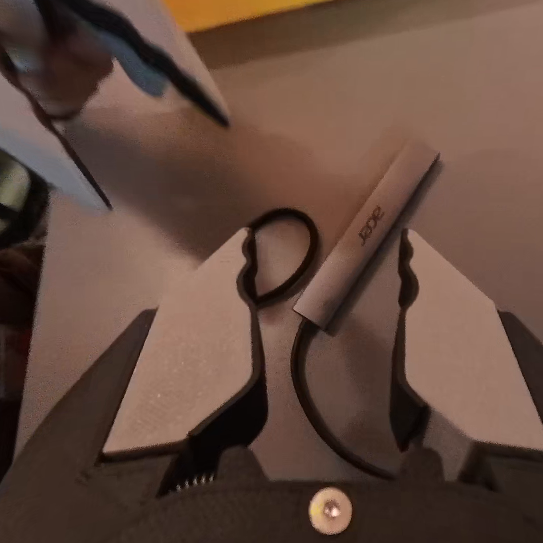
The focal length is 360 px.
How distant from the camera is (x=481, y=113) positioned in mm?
198

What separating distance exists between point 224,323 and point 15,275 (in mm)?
472

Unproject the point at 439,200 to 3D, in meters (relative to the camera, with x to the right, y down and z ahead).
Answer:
(0.097, -0.040, 0.188)

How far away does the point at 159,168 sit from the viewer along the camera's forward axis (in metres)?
0.266

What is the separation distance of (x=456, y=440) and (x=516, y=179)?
0.579ft

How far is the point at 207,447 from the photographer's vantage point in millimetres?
68

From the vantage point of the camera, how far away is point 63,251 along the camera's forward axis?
0.265m

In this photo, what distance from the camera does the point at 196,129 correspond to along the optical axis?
26.7 centimetres

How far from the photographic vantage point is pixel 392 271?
0.606ft

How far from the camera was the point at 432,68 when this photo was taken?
22.0cm

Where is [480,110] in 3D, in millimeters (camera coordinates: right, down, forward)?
(129, -99, 199)

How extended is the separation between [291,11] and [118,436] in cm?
32.1

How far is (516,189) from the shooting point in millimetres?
176

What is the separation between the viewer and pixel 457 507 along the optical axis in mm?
47

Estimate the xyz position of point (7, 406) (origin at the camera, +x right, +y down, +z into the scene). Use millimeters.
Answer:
(-235, 123, 380)
